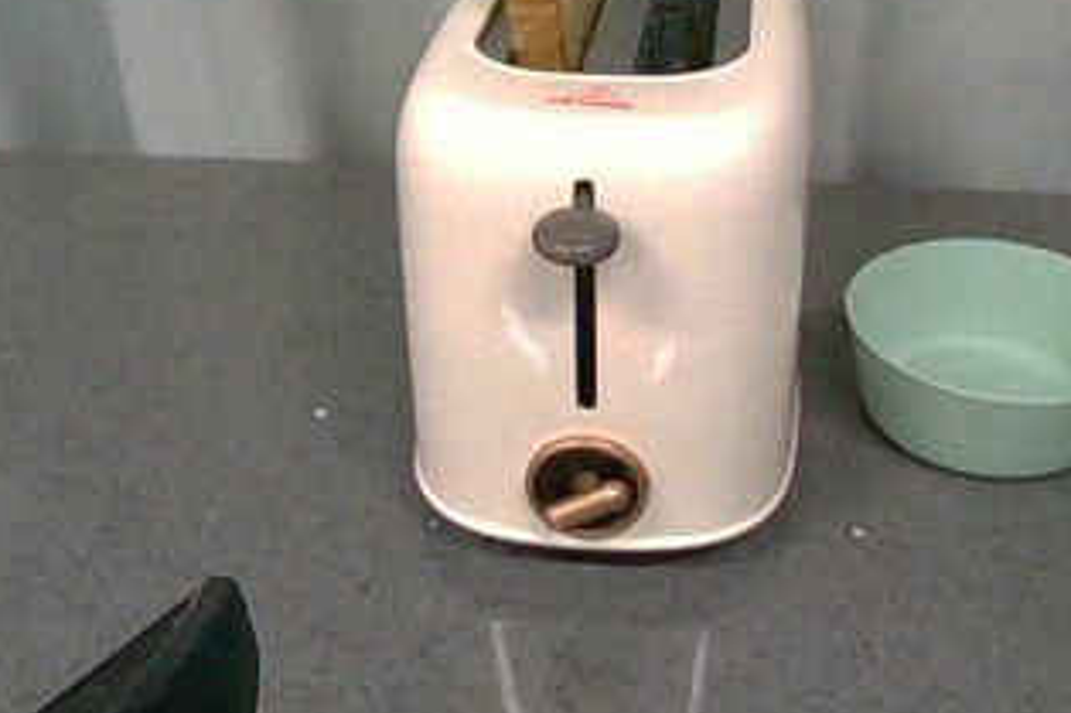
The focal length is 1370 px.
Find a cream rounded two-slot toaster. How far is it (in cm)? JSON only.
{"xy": [602, 220], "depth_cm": 37.3}
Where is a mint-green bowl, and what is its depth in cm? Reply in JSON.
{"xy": [1001, 356], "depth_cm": 57.1}
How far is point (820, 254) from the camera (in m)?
0.675
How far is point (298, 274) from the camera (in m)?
0.637
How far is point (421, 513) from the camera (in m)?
0.486
